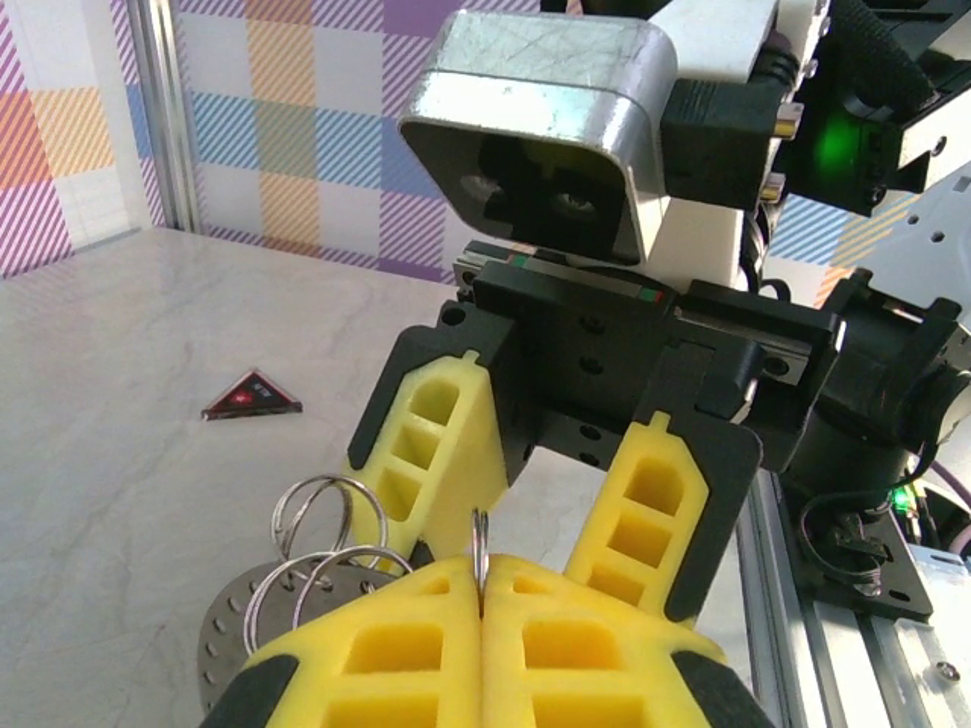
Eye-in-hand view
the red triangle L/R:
left
